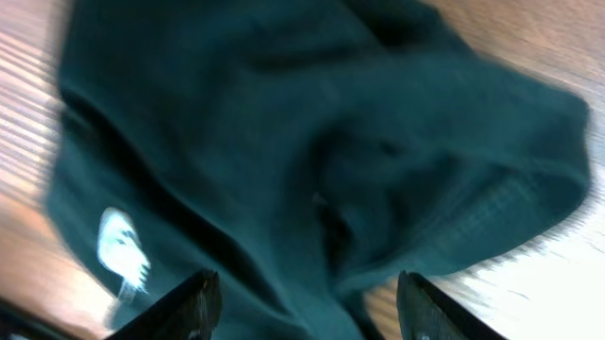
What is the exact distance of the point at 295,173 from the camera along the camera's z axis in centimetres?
13.5

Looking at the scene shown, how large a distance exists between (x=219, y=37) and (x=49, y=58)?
11.1 centimetres

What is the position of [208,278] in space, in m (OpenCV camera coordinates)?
(-0.025, 0.029, 0.092)

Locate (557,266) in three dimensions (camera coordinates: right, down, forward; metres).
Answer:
(0.110, 0.042, 0.147)

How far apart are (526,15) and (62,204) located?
205 millimetres

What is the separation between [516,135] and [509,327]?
102 mm

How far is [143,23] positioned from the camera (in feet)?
0.44

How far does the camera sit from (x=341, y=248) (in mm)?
143

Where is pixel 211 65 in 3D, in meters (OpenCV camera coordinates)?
(-0.035, -0.041, 0.133)

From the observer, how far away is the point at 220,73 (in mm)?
132

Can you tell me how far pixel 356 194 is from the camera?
0.14m

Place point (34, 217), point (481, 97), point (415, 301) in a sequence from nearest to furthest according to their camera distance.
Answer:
point (415, 301), point (481, 97), point (34, 217)

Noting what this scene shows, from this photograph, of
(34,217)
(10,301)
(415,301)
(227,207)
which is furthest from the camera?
(10,301)

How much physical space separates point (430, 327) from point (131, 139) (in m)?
0.13

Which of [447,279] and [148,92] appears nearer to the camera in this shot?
[148,92]

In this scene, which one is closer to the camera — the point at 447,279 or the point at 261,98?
the point at 261,98

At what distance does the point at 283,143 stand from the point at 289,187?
17mm

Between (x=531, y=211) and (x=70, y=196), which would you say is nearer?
(x=531, y=211)

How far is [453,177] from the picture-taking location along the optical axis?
12.7cm

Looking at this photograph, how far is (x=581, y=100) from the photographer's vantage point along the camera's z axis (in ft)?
0.40

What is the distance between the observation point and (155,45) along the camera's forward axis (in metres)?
0.14

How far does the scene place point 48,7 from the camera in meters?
0.17
